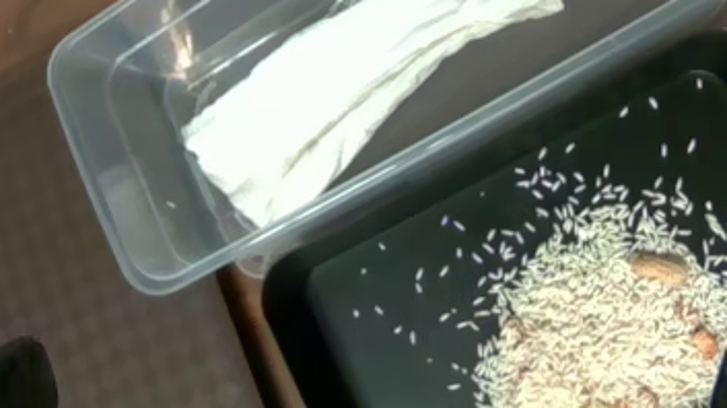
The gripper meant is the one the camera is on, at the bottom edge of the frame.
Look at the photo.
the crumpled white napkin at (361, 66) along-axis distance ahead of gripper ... 10.1 inches
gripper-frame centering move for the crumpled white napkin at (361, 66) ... left 0.3 inches; down 1.1 inches
